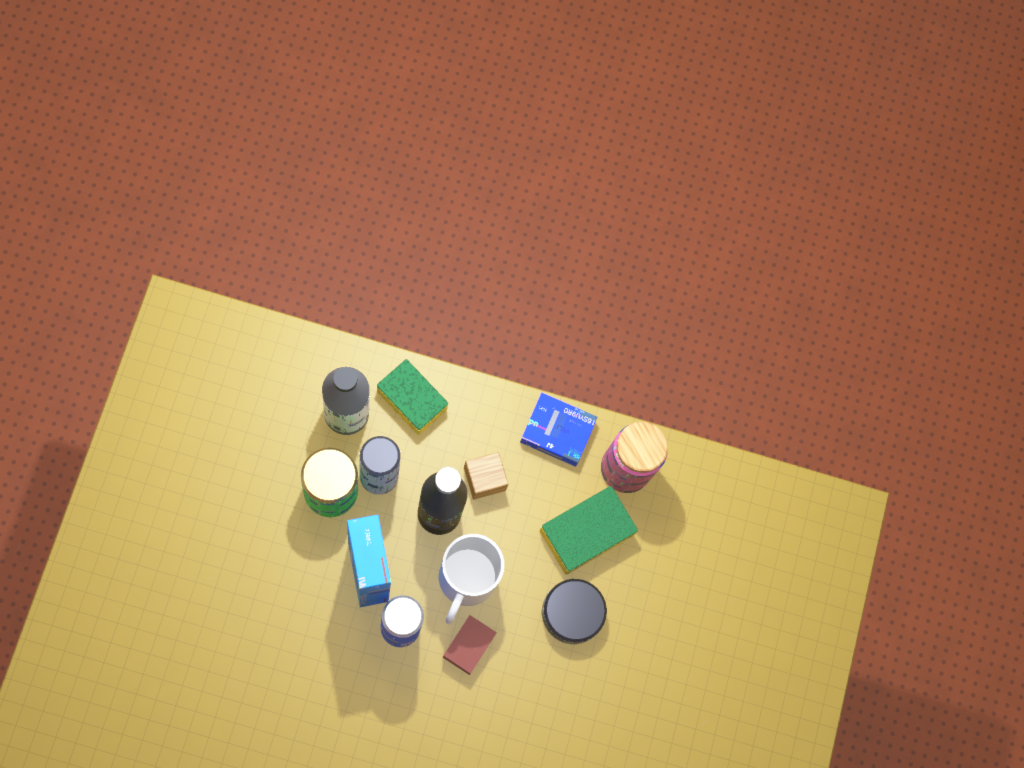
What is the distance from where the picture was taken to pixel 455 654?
6.929 feet

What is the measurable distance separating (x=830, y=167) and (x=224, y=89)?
3.835 ft

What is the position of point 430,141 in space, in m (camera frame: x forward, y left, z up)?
(3.032, 0.154, 0.459)

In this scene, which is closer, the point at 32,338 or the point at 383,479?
the point at 383,479

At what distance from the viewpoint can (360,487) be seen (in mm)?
2186

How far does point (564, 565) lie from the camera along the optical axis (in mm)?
2149

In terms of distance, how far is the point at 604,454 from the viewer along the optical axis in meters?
2.21

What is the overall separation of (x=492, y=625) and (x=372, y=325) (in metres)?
0.92

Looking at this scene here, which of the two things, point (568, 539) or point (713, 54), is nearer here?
point (568, 539)

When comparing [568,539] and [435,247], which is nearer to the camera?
[568,539]

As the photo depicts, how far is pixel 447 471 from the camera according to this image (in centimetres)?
196.7

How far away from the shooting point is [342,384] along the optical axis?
2030 mm

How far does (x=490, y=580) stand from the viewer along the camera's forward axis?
7.103ft

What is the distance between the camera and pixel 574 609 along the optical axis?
2.13 metres

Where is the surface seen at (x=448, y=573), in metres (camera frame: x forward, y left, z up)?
(2.162, 0.086, -0.256)

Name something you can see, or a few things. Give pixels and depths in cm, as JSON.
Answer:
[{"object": "bottle", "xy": [346, 400], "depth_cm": 206.0}, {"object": "sponge", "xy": [588, 530], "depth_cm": 216.0}]

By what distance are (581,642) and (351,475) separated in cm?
38.2

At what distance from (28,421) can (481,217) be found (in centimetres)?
89.9
